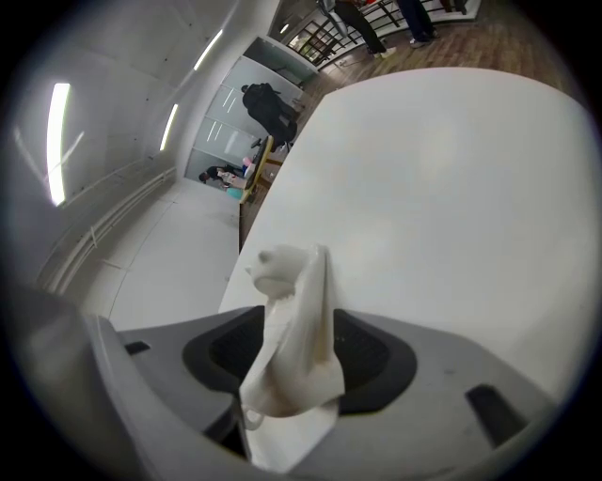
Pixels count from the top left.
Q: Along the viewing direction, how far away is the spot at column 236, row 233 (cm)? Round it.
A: 373 cm
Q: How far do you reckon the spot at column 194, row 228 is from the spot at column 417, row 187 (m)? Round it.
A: 3.89 m
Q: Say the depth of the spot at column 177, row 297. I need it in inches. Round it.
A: 67 in
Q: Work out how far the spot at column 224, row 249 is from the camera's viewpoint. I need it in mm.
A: 3058 mm
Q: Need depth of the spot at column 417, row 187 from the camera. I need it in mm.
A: 90 mm
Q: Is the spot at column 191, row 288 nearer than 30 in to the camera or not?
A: No
